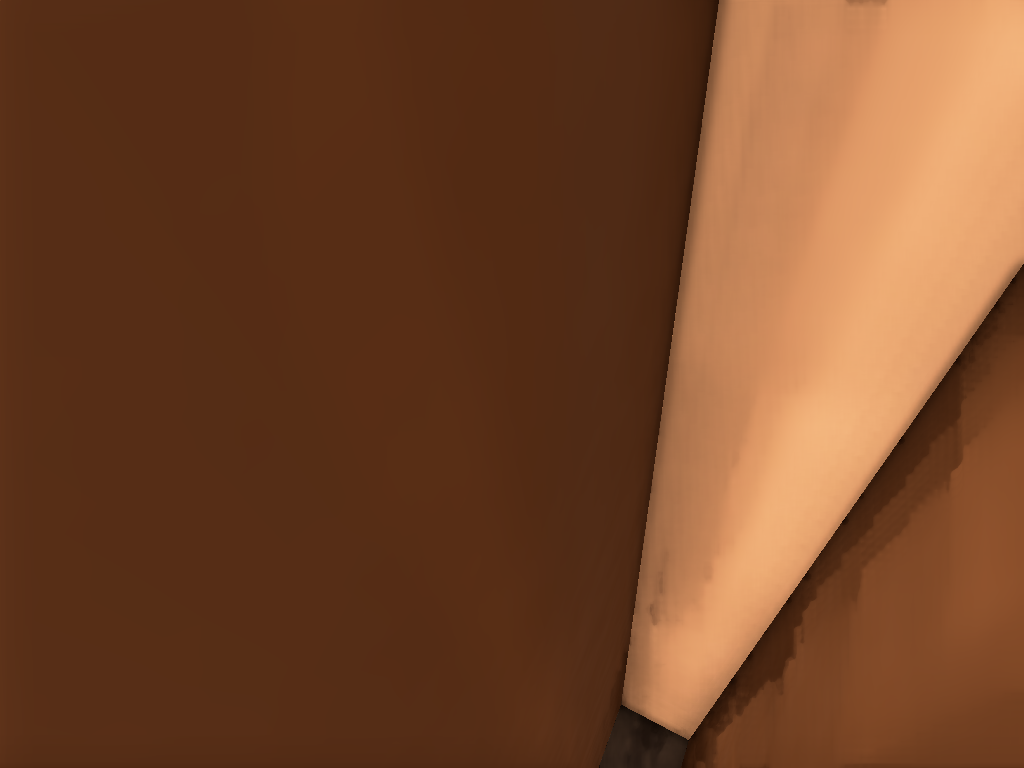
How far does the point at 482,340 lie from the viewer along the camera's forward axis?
0.110 metres

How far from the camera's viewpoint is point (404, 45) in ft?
0.224

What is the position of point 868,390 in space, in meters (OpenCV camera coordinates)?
(0.173, 0.003, 0.278)

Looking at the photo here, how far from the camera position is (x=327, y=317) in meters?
0.070

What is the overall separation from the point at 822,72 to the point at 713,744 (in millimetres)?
672

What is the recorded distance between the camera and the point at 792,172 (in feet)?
0.725

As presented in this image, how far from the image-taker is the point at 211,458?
61 mm

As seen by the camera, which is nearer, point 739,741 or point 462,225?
point 462,225

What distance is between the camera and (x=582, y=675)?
0.399 meters

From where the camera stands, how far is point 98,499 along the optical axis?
0.051 m

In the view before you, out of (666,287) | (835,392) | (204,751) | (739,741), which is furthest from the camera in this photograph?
(739,741)

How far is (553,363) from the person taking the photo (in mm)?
150

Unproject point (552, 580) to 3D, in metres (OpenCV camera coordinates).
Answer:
(0.016, 0.077, 0.225)

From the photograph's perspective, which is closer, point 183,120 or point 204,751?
point 183,120

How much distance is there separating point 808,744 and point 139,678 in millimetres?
315

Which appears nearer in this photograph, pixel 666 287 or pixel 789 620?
pixel 666 287

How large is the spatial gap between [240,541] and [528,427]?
0.088 meters

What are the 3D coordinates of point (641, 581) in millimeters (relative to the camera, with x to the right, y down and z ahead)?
(130, 198, 576)

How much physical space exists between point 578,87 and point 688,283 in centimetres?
18.3

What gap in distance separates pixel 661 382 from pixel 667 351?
0.85 inches

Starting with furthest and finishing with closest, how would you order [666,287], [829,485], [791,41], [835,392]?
[829,485]
[835,392]
[666,287]
[791,41]

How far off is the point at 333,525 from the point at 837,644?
292 mm

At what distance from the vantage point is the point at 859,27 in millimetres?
180
